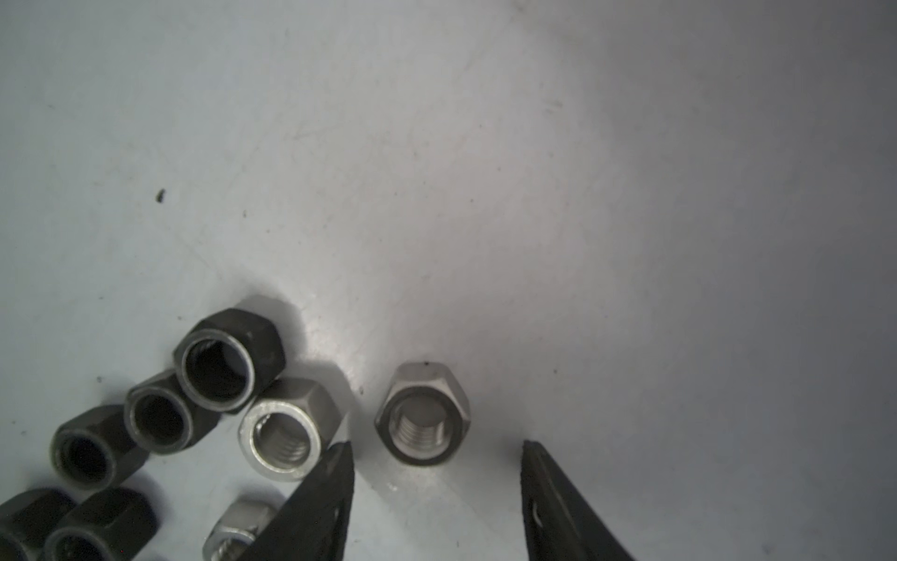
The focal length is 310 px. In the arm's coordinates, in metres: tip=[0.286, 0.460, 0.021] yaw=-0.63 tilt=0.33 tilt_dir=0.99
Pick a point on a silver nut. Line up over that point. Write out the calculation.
Silver nut: pixel (422, 421)
Spot straight below the gripper: (441, 459)
Error right in the picture ≈ -0.006 m
Error up in the picture ≈ 0.012 m
Picture right, in the arm's axes = (cos(yaw), sin(yaw)) = (cos(-0.63), sin(-0.63)) = (0.808, -0.589)
Picture up, in the arm's axes = (-sin(yaw), cos(yaw)) = (0.589, 0.808)
Move = error right · picture right + error up · picture up = -0.006 · (0.808, -0.589) + 0.012 · (0.589, 0.808) = (0.002, 0.013) m
New position = tip + move = (0.286, 0.460) + (0.002, 0.013) = (0.288, 0.473) m
Length of the move = √(0.002² + 0.013²) = 0.013 m
Already lined up (within 0.02 m)? 0.013 < 0.02, so yes
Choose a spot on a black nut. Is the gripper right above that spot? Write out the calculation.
Black nut: pixel (213, 359)
Spot straight below the gripper: (441, 459)
Error right in the picture ≈ -0.066 m
Error up in the picture ≈ 0.030 m
Picture right, in the arm's axes = (cos(yaw), sin(yaw)) = (cos(-0.63), sin(-0.63)) = (0.808, -0.589)
Picture up, in the arm's axes = (-sin(yaw), cos(yaw)) = (0.589, 0.808)
Move = error right · picture right + error up · picture up = -0.066 · (0.808, -0.589) + 0.030 · (0.589, 0.808) = (-0.036, 0.063) m
New position = tip + move = (0.286, 0.460) + (-0.036, 0.063) = (0.250, 0.523) m
Length of the move = √((-0.036)² + 0.063²) = 0.073 m
Lined up (within 0.02 m)? 0.073 ≥ 0.02, so no
